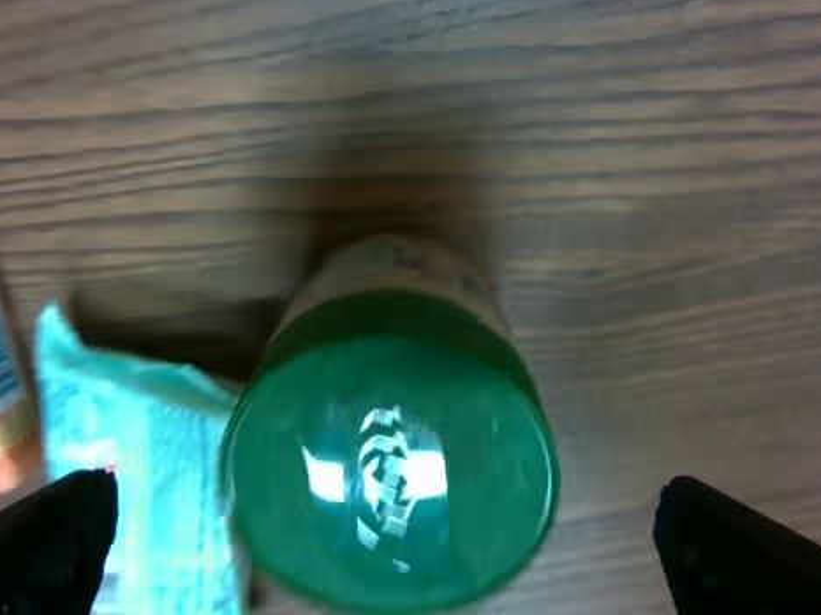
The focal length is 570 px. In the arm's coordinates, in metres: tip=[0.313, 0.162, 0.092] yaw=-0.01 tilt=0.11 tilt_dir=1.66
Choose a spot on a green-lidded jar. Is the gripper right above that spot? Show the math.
Green-lidded jar: pixel (390, 466)
Spot straight below the gripper: (388, 460)
Offset right in the image ≈ 0.000 m
Offset up in the image ≈ -0.001 m
Image right, in the arm's axes = (cos(yaw), sin(yaw)) = (cos(-0.01), sin(-0.01)) = (1.000, -0.010)
Image up, in the arm's axes = (-sin(yaw), cos(yaw)) = (0.010, 1.000)
Move = offset right × image right + offset up × image up = 0.000 × (1.000, -0.010) + (-0.001) × (0.010, 1.000) = (0.000, -0.001) m
Goal = tip + move = (0.313, 0.162) + (0.000, -0.001) = (0.313, 0.161) m
Length of the move = √(0.000² + (-0.001)²) = 0.001 m
Lined up (within 0.02 m)? 0.001 < 0.02, so yes
